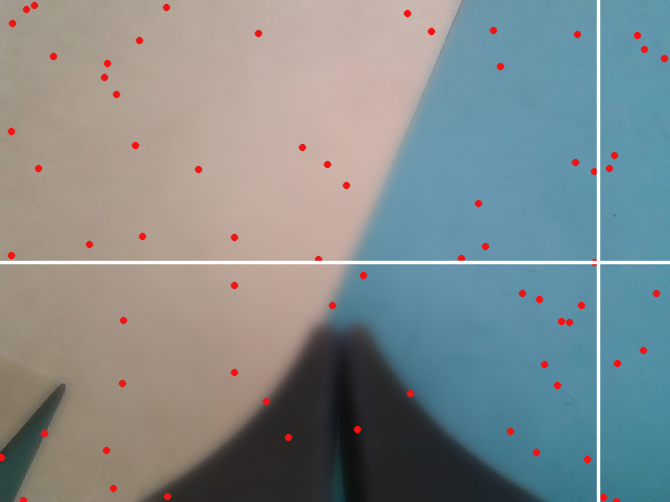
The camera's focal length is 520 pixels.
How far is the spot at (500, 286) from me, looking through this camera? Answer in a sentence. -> The depth is 259 mm.
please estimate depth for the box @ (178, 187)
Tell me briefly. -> 264 mm, roughly.
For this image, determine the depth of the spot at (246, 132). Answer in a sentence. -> I'd say 272 mm.
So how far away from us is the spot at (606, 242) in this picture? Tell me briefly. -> About 264 mm from the camera.
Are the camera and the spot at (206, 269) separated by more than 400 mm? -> No.
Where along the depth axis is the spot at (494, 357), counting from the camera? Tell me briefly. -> Maybe 252 mm.
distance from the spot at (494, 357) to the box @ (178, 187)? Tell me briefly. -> approx 178 mm
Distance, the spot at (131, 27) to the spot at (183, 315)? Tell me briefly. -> Around 158 mm.
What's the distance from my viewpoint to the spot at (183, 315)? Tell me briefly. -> About 250 mm.
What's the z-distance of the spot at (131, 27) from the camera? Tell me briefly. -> Approximately 282 mm.
